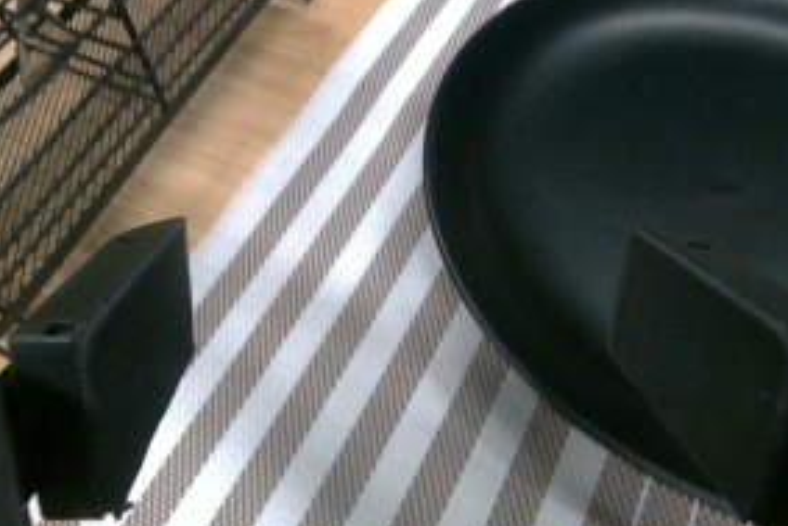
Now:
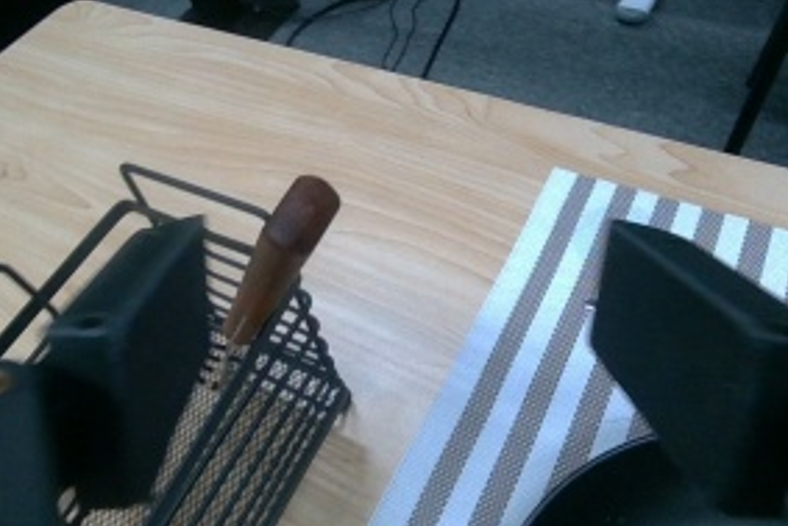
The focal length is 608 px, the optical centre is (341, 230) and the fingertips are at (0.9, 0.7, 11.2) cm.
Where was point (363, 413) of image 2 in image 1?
[328, 3]
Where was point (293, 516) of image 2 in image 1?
[252, 75]
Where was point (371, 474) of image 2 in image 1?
[333, 43]
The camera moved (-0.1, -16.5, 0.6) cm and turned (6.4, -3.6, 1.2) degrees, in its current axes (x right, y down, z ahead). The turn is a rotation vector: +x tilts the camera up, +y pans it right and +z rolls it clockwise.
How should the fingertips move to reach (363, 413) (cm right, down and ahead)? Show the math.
Match in image 1: (328, 3)
Lens distortion: small
With the camera's turn undone = (328, 3) rotated by (-6.4, 3.6, -1.2) degrees = (362, 77)
Parallax in y = 77 − 413 = -336 px
Pixels from centre = 77 − 230 = -153 px
Depth = (focal length × move down − pixels from centre × move ahead) ÷ parallax = (608 × (-16.5) − (-153) × 0.6) ÷ (-336) = (-10032 − (-91.8)) ÷ (-336) = -9940.2 ÷ (-336) = 29.6 cm
Right of the camera = (x − centre x) × depth ÷ focal length = (363 − 341) × 29.6 ÷ 608 = 1.1 cm
Down from the camera = (y − centre y) × depth ÷ focal length = (413 − 230) × 29.6 ÷ 608 = 8.9 cm
Offset = (right, down, depth) − fingertips = (1.1, 8.9, 29.6) − (0.9, 0.7, 11.2) = (0.2, 8.2, 18.4) cm
Would closing now pinch that exact spot? no
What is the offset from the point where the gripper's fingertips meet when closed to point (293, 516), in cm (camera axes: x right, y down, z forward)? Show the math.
Match in image 1: (252, 75)
Lens distortion: small
With the camera's turn undone = (252, 75) rotated by (-6.4, 3.6, -1.2) degrees = (290, 148)
Parallax in y = 148 − 516 = -368 px
Pixels from centre = 148 − 230 = -82 px
Depth = (focal length × move down − pixels from centre × move ahead) ÷ parallax = (608 × (-16.5) − (-82) × 0.6) ÷ (-368) = (-10032 − (-49.2)) ÷ (-368) = -9982.8 ÷ (-368) = 27.1 cm
Right of the camera = (x − centre x) × depth ÷ focal length = (293 − 341) × 27.1 ÷ 608 = -2.1 cm
Down from the camera = (y − centre y) × depth ÷ focal length = (516 − 230) × 27.1 ÷ 608 = 12.7 cm
Offset = (right, down, depth) − fingertips = (-2.1, 12.7, 27.1) − (0.9, 0.7, 11.2) = (-3.0, 12.0, 15.9) cm
Would closing now pinch that exact spot? no
